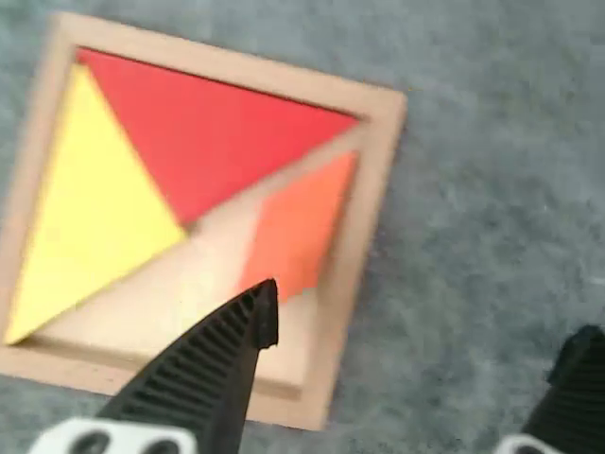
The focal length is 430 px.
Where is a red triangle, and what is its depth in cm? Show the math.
Location: (209, 137)
Opposite edges: (182, 222), (218, 83)
Span in pixels = sqrt((218 - 182)**2 + (222 - 83)**2) = 144 px
Physical span ~ 4.8 cm
Distance = focal length * physical span / span in pixels = 430 * 4.8 / 144 = 14.3 cm
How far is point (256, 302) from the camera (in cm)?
11.6
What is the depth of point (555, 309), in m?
0.165
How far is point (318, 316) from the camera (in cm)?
15.1
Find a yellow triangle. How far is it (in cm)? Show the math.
Location: (104, 218)
Opposite edges: (38, 203), (182, 238)
Span in pixels = sqrt((182 - 38)**2 + (238 - 203)**2) = 148 px
Physical span ~ 4.7 cm
Distance = focal length * physical span / span in pixels = 430 * 4.7 / 148 = 13.7 cm
